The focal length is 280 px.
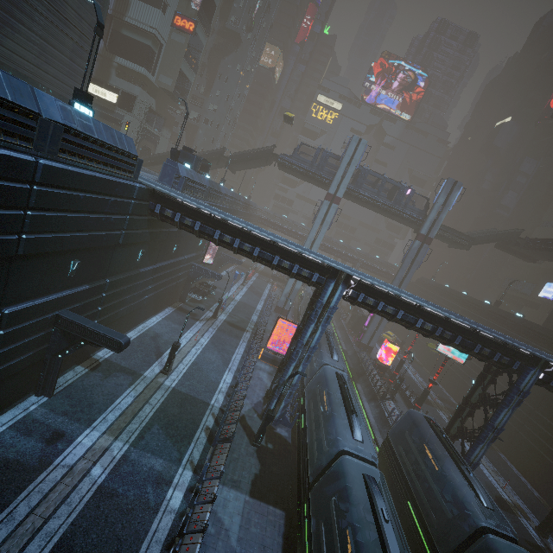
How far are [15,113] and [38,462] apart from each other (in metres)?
13.5

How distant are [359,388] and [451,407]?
14.9m

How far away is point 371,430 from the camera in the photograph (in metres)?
25.3

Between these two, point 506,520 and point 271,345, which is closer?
point 506,520

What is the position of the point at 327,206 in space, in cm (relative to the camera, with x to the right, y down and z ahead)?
(712, -980, 3894)

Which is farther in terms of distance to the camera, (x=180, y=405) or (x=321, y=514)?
(x=180, y=405)

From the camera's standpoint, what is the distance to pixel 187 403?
720 inches

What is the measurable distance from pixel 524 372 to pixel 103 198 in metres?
26.4

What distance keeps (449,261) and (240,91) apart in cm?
7149

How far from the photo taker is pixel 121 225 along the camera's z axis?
15523mm

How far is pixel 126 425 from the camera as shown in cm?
1503

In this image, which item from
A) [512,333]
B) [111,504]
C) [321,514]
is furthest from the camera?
[512,333]

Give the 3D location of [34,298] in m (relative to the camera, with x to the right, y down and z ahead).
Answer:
(-10.68, 0.97, 12.19)

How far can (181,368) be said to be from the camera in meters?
21.2

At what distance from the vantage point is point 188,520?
11.1 meters

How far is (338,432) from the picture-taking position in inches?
656

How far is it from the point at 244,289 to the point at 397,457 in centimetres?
3336

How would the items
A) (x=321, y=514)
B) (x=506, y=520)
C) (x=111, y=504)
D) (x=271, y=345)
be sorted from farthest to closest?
1. (x=271, y=345)
2. (x=506, y=520)
3. (x=321, y=514)
4. (x=111, y=504)

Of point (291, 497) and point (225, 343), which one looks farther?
point (225, 343)

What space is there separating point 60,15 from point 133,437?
89.3 feet

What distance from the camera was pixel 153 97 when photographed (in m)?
44.1

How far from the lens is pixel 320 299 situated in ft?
57.7

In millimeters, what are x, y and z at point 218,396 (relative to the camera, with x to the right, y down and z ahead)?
(-4232, 8683, 20062)
